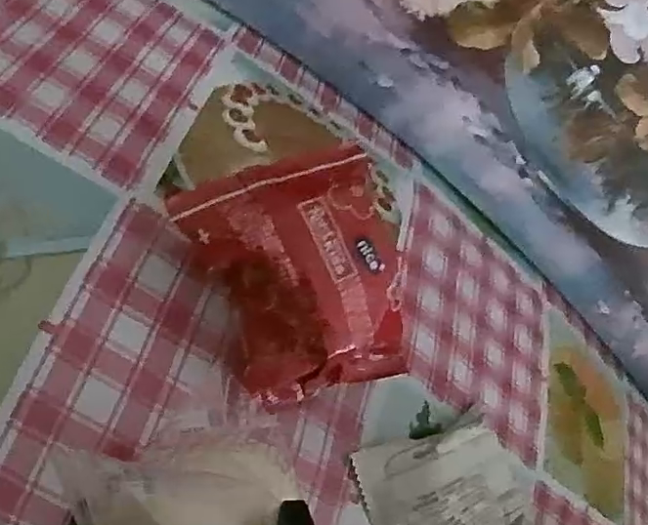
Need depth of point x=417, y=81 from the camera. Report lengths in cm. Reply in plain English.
Approximately 32.1 centimeters.
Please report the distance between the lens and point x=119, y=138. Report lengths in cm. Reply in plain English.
Maybe 22.1 centimeters.
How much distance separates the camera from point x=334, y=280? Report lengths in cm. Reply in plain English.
Somewhere near 19.1 centimeters.
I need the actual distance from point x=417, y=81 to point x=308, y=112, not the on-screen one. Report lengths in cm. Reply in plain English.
roughly 6.8 centimeters
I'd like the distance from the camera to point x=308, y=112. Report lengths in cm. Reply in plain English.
30.1 centimeters from the camera.
